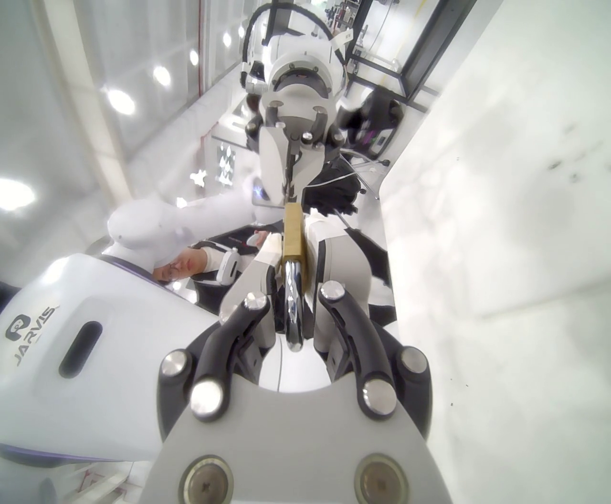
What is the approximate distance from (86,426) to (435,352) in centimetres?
41.7

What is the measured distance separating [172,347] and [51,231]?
3776 millimetres

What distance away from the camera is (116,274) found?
34.1 cm

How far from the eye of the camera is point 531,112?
215 mm

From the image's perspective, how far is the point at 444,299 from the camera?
0.269 meters

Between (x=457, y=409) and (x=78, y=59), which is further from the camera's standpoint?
(x=78, y=59)

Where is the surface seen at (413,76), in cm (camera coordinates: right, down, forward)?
(54.1, -81.7, 106.7)

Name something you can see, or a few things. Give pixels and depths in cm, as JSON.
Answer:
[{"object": "padlock", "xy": [291, 233], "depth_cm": 11.6}, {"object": "chrome shackle", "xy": [294, 306], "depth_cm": 9.9}]

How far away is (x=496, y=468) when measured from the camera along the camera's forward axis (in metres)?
0.158

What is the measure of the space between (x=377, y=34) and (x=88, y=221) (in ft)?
18.333

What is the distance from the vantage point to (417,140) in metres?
0.446

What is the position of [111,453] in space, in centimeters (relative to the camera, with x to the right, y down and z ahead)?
(-23.4, 25.7, 25.5)

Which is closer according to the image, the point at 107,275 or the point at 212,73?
the point at 107,275

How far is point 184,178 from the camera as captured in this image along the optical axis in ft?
14.106

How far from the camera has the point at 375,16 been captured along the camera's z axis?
3807 mm

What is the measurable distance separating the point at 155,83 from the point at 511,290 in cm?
462.2

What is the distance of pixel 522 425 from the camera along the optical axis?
15.3cm
